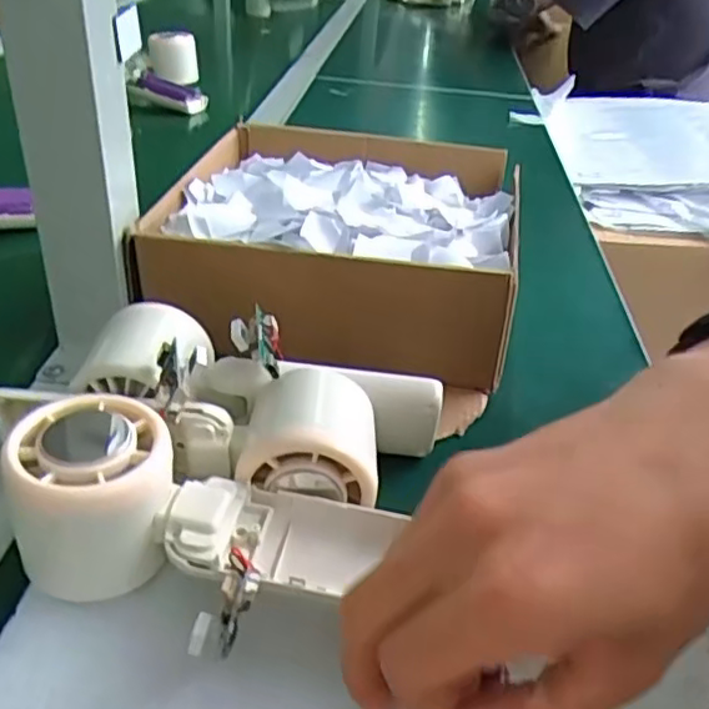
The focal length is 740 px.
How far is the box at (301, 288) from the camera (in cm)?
46.7
